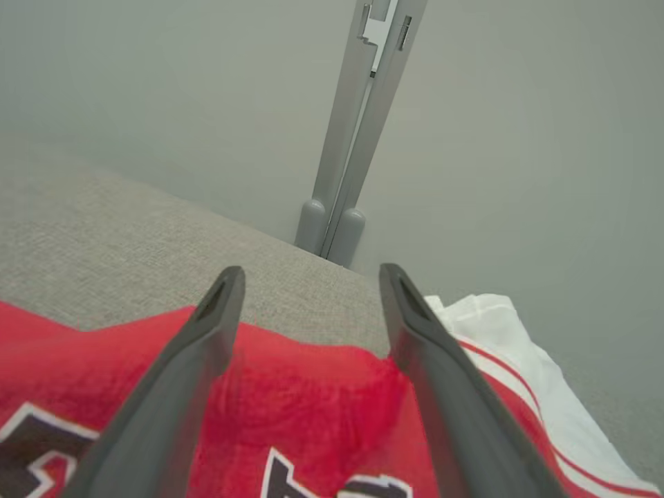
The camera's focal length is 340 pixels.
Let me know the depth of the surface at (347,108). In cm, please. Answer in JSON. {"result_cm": 45.2}
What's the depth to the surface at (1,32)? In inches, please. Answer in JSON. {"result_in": 19.4}
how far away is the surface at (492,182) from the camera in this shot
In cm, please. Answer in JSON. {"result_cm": 45.9}
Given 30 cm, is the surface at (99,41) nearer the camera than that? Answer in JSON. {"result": false}
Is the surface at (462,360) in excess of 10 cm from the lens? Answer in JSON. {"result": false}
